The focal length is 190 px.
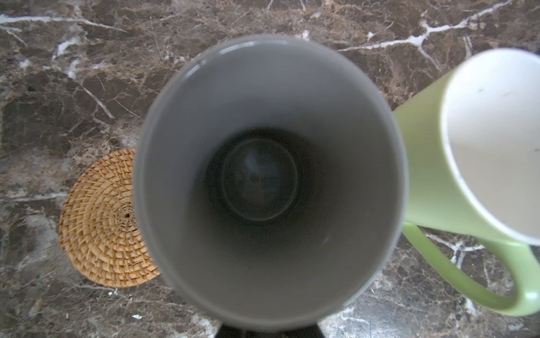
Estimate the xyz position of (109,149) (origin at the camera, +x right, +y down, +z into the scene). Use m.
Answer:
(-0.145, -0.017, 0.174)

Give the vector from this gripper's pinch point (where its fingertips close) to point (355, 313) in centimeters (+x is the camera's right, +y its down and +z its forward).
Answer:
(7.9, 6.7, 7.3)

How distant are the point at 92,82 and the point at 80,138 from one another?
0.172ft

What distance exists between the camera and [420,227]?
18.5 centimetres

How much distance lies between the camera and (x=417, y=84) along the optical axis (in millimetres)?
214

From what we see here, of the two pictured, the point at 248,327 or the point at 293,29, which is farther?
the point at 293,29

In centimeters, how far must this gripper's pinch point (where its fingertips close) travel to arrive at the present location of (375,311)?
14.0

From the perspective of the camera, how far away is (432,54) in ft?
0.733

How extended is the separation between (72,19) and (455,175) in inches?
13.05

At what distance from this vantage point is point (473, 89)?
108 millimetres

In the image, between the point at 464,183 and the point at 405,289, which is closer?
the point at 464,183

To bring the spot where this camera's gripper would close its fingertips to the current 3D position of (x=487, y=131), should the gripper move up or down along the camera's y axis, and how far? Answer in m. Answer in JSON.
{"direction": "up", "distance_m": 0.073}

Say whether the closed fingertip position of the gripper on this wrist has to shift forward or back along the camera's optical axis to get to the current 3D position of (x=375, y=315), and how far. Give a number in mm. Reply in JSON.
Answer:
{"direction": "forward", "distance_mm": 74}

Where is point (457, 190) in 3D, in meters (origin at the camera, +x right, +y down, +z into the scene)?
(0.078, 0.008, 0.078)

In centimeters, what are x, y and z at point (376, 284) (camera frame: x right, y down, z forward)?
(10.0, 9.8, 17.3)

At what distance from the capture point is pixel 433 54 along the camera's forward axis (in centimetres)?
22.4

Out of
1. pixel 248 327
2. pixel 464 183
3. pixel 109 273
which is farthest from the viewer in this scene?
pixel 109 273

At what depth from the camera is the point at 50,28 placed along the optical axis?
18.9 cm

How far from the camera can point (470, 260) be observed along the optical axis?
18.4 cm

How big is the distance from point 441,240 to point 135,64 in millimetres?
344

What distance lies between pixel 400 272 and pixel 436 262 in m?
0.059

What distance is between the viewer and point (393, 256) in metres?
0.178

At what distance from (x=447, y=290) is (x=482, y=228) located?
0.148 metres

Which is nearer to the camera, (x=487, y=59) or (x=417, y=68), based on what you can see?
(x=487, y=59)

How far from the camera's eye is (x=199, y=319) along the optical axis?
0.513 ft

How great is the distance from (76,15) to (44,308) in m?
0.254

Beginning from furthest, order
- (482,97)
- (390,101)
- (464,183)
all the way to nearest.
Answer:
(390,101) > (482,97) > (464,183)
